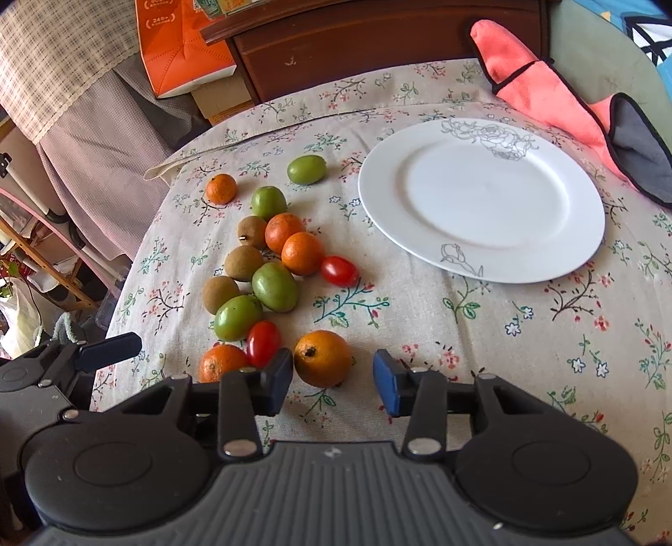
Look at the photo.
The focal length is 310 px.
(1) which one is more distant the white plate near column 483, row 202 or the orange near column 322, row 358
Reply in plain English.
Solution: Of the white plate near column 483, row 202 and the orange near column 322, row 358, the camera is farther from the white plate.
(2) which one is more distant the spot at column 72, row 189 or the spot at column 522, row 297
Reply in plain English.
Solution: Of the spot at column 72, row 189 and the spot at column 522, row 297, the camera is farther from the spot at column 72, row 189.
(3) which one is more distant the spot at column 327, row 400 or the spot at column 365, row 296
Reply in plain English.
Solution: Of the spot at column 327, row 400 and the spot at column 365, row 296, the camera is farther from the spot at column 365, row 296.
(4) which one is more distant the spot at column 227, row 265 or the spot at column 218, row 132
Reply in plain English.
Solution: Of the spot at column 227, row 265 and the spot at column 218, row 132, the camera is farther from the spot at column 218, row 132.
